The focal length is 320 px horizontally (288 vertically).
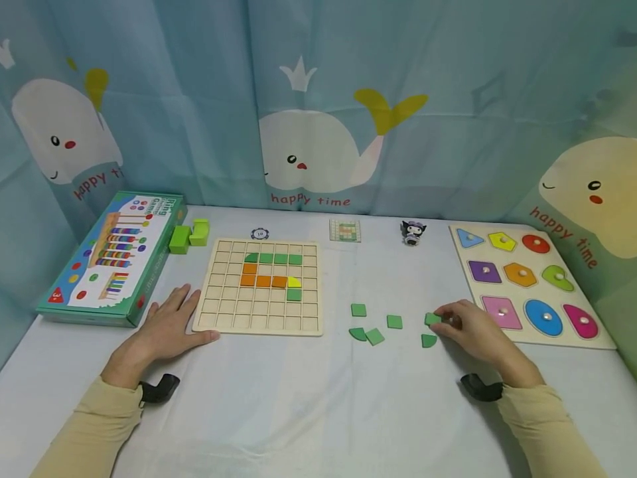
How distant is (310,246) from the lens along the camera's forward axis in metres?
0.673

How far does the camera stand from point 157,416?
0.431 m

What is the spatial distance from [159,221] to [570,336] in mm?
798

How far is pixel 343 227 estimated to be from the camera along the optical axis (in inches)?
28.61

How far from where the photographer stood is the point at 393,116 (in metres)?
0.546

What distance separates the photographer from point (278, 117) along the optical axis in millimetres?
519

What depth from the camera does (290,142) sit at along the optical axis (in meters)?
0.566

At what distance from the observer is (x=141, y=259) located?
0.548 m

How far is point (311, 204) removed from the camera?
0.723 m

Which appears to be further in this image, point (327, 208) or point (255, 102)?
point (327, 208)

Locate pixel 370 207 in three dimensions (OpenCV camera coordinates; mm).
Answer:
(119, -81, 734)

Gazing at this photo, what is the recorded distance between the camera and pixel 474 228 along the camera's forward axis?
2.502ft

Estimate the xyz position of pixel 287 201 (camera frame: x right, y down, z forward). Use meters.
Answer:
(-0.072, -0.094, 0.712)

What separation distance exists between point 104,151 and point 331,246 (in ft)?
1.851

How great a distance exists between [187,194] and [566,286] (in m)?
0.814

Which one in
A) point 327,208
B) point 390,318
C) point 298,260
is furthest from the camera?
point 327,208

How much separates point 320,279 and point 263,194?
24.3cm

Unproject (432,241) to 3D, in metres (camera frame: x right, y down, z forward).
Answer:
(0.251, 0.006, 0.719)

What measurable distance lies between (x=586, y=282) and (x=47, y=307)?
0.991m

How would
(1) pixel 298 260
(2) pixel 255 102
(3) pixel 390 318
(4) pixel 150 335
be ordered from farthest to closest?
(1) pixel 298 260 → (3) pixel 390 318 → (2) pixel 255 102 → (4) pixel 150 335

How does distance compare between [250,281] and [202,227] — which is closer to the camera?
[250,281]

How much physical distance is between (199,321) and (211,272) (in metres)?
0.109

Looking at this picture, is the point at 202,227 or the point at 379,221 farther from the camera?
the point at 379,221
